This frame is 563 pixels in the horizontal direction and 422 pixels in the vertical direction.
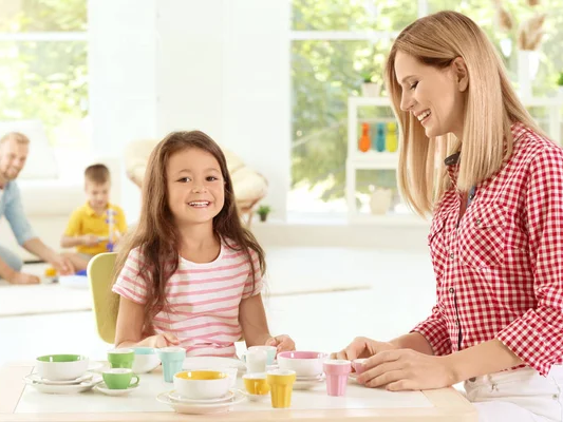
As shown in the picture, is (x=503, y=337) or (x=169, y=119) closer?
(x=503, y=337)

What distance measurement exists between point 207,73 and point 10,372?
705 centimetres

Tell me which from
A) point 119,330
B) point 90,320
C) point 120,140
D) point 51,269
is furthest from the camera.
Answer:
point 120,140

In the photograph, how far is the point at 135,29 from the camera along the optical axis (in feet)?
26.8

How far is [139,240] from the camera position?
2.24 meters

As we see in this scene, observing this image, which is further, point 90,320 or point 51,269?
point 51,269

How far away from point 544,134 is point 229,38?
7.05 m

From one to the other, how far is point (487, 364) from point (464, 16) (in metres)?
0.63

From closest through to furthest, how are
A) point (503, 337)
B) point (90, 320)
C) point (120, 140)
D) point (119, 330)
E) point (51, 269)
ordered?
1. point (503, 337)
2. point (119, 330)
3. point (90, 320)
4. point (51, 269)
5. point (120, 140)

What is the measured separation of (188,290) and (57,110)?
707cm

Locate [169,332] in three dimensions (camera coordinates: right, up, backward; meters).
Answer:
(-0.24, -0.26, -2.23)

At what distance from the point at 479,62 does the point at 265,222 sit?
693 cm

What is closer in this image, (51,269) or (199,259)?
(199,259)

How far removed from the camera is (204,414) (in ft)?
4.66

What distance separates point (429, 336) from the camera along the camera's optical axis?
2019mm

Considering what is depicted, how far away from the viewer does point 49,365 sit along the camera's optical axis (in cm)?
158

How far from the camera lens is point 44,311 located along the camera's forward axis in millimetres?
5147

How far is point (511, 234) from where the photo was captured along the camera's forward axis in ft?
5.80

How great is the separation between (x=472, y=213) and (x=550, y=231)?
0.17 metres

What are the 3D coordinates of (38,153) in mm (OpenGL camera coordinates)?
(-1786, 423, -7700)

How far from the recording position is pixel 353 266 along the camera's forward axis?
7085 mm

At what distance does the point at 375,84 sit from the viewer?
849 centimetres

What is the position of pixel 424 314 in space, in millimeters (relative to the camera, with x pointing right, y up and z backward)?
(695, -507, -5096)
